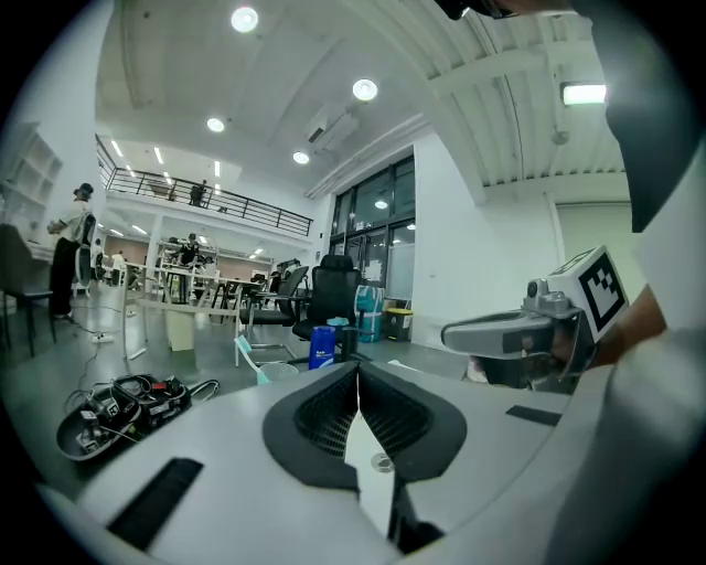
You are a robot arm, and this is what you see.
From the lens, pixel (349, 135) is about 4.0 metres away.
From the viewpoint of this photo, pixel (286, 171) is 5.2 metres away.
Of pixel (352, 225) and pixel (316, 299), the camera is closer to pixel (316, 299).
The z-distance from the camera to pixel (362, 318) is 1.4 metres.
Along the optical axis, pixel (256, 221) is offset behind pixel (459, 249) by 2.3 metres.
